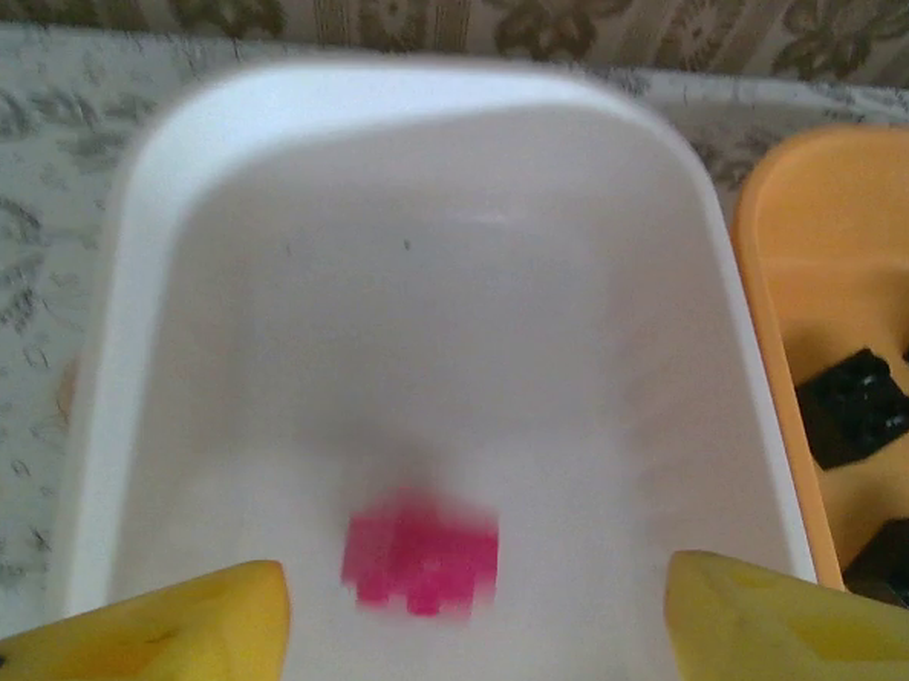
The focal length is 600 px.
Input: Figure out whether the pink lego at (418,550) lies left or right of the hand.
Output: Easy: left.
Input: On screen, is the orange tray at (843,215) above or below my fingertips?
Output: In the camera image, the orange tray at (843,215) is above the fingertips.
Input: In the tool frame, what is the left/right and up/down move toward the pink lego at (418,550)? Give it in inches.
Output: It's 0.6 in left and 2.1 in down.
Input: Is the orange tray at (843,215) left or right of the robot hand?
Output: Right.
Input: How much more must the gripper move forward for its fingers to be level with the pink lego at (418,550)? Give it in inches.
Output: Roughly 2.6 in.
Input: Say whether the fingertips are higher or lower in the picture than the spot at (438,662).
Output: The fingertips are higher in the picture.
